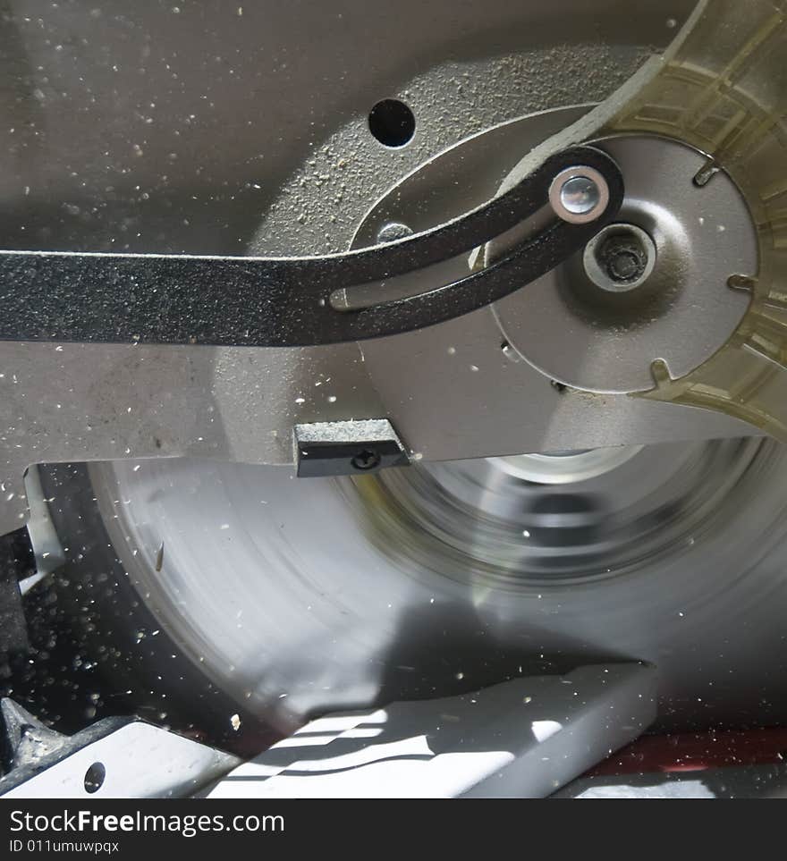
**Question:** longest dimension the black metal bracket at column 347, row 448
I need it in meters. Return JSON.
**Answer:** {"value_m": 0.026}

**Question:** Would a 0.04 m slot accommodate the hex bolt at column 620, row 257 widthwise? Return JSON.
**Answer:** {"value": true}

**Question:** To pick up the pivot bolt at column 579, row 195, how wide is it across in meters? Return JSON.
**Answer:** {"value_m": 0.013}

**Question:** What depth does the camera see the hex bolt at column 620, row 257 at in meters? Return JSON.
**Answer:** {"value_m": 0.343}

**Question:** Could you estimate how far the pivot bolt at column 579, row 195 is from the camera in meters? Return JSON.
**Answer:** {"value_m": 0.325}

